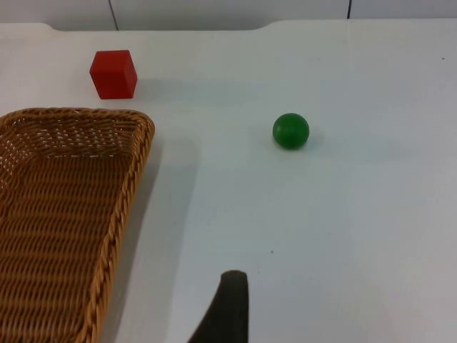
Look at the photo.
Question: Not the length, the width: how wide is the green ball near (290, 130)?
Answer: Maybe 4 centimeters.

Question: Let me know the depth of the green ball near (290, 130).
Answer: That's 51 centimeters.

